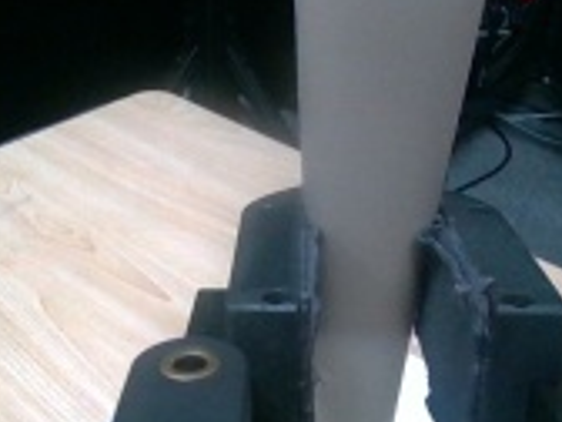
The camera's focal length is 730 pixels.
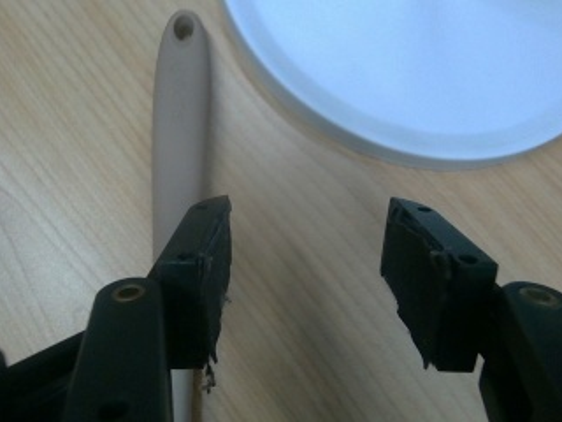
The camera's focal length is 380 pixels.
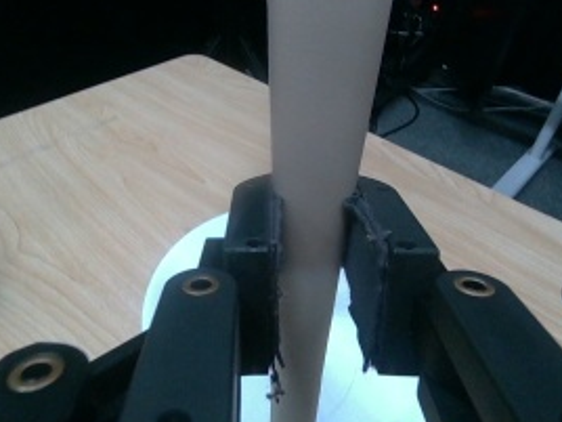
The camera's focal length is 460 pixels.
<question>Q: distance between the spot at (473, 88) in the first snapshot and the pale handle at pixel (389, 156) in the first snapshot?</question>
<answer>199 cm.</answer>
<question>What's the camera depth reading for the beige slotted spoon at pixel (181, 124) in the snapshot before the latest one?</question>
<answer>15 cm.</answer>
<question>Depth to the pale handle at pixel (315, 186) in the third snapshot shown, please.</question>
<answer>9 cm.</answer>
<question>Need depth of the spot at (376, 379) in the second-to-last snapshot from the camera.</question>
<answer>15 cm.</answer>
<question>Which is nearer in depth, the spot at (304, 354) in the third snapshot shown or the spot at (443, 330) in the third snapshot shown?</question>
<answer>The spot at (443, 330) in the third snapshot shown.</answer>
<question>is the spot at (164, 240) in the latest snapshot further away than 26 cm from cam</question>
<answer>Yes.</answer>
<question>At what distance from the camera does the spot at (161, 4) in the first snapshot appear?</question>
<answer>167 cm.</answer>
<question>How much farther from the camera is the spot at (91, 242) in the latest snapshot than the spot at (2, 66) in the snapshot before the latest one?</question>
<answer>20 cm.</answer>
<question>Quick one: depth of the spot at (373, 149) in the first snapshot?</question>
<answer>8 cm.</answer>
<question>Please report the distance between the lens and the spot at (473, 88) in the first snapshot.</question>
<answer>197 cm.</answer>
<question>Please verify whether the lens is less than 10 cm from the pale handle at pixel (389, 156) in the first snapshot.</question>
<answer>Yes.</answer>
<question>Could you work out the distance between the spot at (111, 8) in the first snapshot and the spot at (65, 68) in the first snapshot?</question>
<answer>17 cm.</answer>
